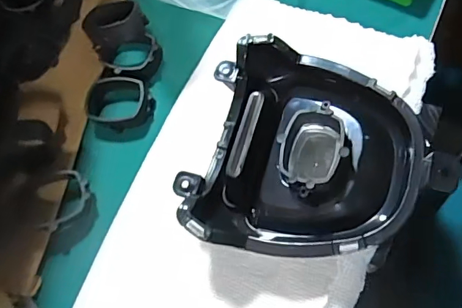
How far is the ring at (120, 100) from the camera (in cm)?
35.0
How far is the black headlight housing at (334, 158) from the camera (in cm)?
28.5
